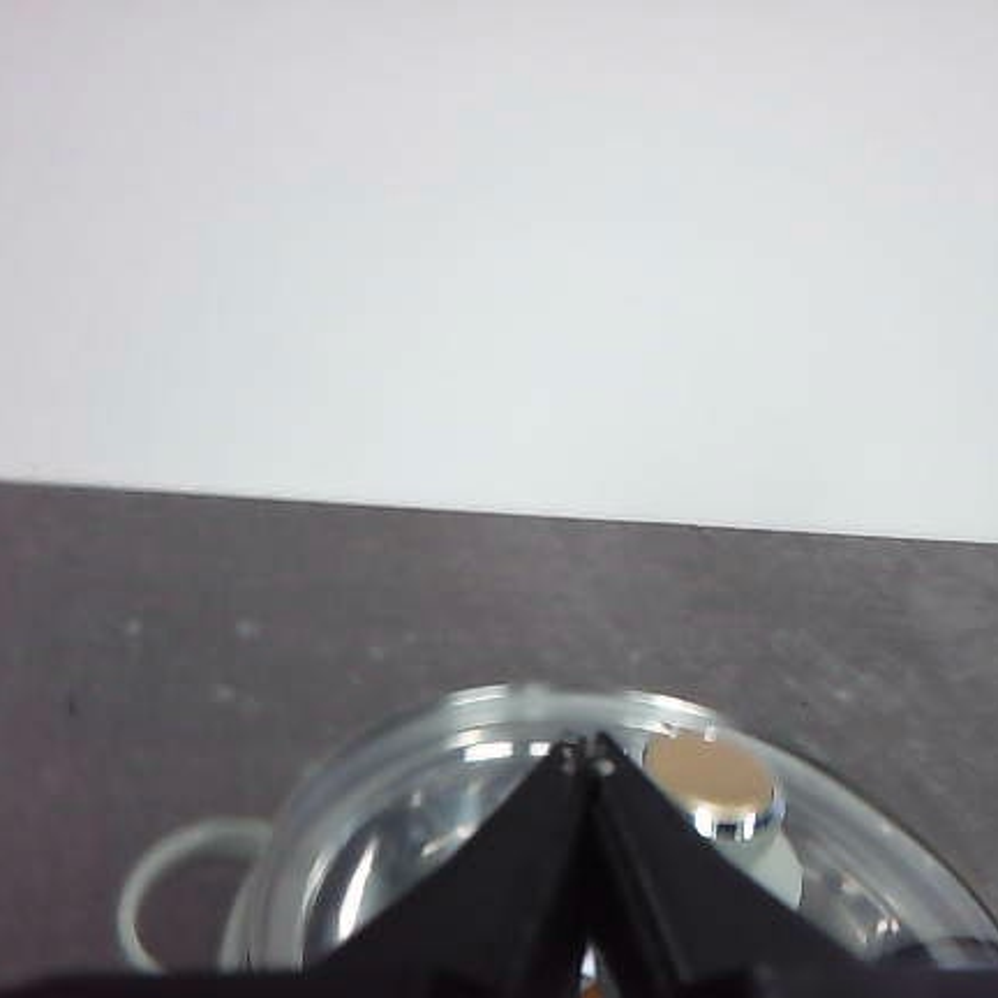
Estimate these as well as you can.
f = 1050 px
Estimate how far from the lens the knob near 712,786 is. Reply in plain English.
The depth is 29.0 centimeters.
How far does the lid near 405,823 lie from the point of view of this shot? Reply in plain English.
Roughly 36.3 centimeters.
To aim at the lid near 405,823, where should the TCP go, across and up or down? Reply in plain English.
Move the gripper 6.2 centimeters left and 14.2 centimeters down.
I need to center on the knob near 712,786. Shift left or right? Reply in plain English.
Hmm, right.
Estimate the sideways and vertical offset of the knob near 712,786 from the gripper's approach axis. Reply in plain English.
The in-plane displacement from the gripper axis to the knob near 712,786 amounts to 3.5 centimeters right and 9.0 centimeters down.
